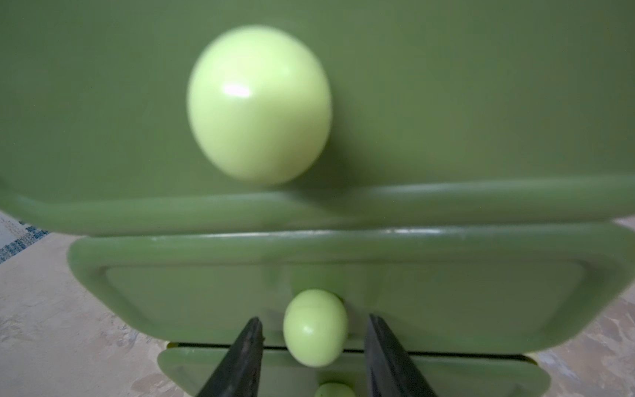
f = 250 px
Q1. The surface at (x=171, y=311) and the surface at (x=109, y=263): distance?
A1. Roughly 0.033 m

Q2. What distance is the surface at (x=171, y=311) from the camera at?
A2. Roughly 0.109 m

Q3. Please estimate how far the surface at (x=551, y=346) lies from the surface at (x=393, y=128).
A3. Roughly 0.106 m

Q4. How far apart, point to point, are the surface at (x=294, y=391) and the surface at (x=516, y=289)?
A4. Roughly 0.121 m

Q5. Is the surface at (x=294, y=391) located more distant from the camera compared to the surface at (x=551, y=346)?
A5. Yes

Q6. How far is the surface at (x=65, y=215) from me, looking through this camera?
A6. Roughly 0.077 m

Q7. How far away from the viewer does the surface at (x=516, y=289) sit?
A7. Roughly 0.081 m

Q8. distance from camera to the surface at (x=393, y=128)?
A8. Roughly 0.058 m

